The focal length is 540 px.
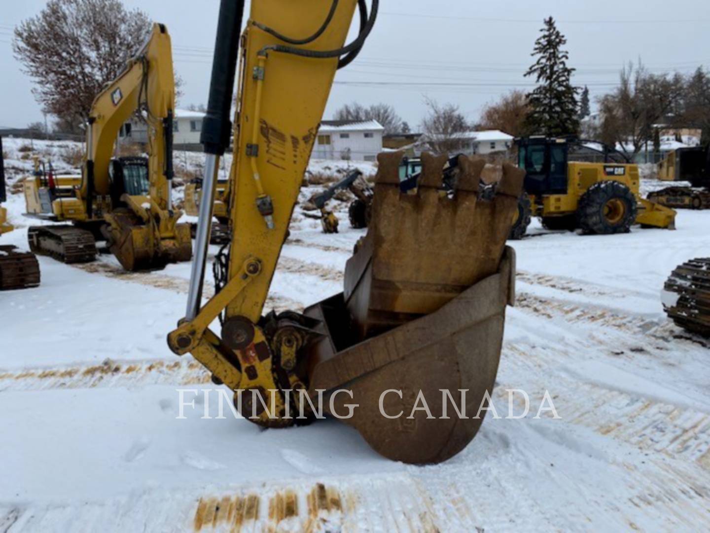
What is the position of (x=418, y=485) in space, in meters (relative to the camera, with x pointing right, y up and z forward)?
(0.29, -1.01, 2.47)

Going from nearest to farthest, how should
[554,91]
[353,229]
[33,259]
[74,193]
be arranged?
[33,259] < [74,193] < [353,229] < [554,91]

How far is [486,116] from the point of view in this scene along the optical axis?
56.7 metres

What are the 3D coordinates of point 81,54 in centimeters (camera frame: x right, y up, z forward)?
(-1121, 867, 2203)

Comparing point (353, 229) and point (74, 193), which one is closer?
point (74, 193)

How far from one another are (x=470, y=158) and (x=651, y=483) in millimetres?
1767

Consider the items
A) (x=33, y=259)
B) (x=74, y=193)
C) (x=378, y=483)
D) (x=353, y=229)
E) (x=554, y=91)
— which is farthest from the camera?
(x=554, y=91)

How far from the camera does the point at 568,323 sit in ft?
17.8

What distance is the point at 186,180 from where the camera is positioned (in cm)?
2461

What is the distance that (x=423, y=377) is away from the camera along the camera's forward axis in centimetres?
259

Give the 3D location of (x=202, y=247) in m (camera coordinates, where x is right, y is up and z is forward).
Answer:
(-0.80, 0.10, 2.81)

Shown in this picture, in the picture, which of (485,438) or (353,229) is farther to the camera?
(353,229)

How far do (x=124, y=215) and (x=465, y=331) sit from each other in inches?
357

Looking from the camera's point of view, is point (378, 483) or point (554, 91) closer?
point (378, 483)

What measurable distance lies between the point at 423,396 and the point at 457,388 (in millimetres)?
174

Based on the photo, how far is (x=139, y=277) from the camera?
9.02 metres

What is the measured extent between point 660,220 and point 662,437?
471 inches

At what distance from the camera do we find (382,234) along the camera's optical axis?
2559 millimetres

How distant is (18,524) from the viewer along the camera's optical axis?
7.54 feet

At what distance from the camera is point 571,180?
1306cm

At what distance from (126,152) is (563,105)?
2621 cm

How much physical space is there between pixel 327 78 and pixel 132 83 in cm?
765

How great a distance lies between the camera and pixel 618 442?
9.72 feet
